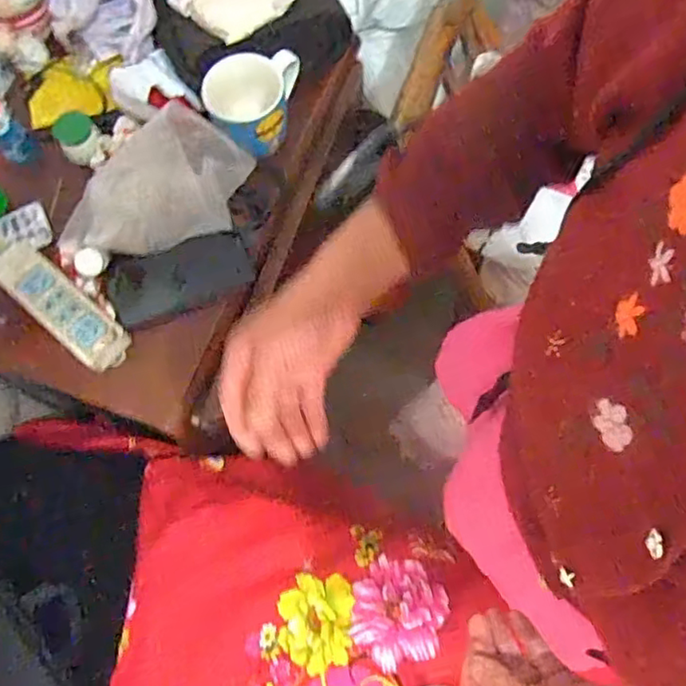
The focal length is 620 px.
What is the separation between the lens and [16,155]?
747 mm

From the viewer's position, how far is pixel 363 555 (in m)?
0.760

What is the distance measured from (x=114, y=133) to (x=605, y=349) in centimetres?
70.6

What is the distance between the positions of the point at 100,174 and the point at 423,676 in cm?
66.5

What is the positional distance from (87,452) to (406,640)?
1.560 feet

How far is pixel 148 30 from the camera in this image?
0.781 meters

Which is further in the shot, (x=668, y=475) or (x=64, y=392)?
(x=64, y=392)

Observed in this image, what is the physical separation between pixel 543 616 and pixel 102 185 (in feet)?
1.989

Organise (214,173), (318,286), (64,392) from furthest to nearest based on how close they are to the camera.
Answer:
(64,392)
(214,173)
(318,286)

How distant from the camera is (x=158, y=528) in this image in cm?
81.5

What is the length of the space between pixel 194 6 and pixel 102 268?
342 mm

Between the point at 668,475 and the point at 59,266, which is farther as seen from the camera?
the point at 59,266

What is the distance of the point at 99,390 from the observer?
83.2 centimetres

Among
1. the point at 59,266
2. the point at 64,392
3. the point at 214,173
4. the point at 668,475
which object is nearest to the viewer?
the point at 668,475

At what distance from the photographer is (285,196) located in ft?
2.537

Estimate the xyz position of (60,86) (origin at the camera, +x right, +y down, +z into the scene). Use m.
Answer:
(-0.358, -0.325, 0.785)

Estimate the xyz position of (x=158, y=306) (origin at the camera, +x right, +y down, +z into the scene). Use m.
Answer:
(-0.225, -0.044, 0.754)

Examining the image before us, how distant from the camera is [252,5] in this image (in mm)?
728

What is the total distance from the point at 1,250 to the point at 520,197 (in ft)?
2.042

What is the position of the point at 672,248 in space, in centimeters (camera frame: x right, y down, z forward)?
(11.3, -3.2, 21.2)

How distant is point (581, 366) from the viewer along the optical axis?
0.852 ft

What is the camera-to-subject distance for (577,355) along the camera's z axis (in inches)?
10.30
